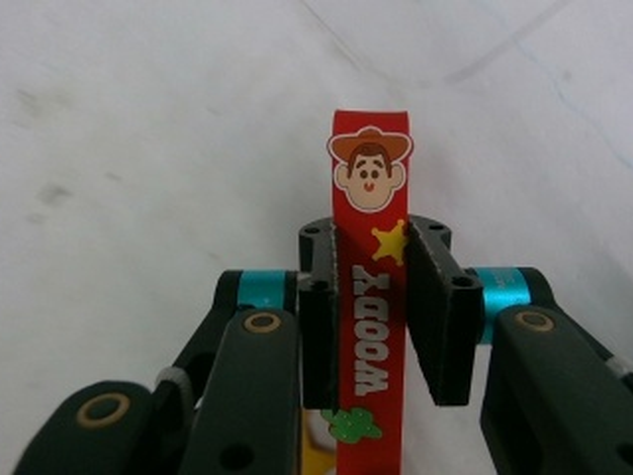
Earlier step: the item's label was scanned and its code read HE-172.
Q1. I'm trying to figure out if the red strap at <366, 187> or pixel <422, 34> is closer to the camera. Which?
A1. The red strap at <366, 187>.

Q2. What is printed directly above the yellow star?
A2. A cartoon face in a brown hat

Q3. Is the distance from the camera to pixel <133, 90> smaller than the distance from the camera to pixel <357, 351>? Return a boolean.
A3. false

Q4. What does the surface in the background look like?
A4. Pale, whitish, with faint marks

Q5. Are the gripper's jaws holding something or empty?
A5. The jaws are closed around a red item with a cartoon face on it.

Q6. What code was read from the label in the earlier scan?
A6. HE-172

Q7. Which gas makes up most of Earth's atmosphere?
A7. Nitrogen

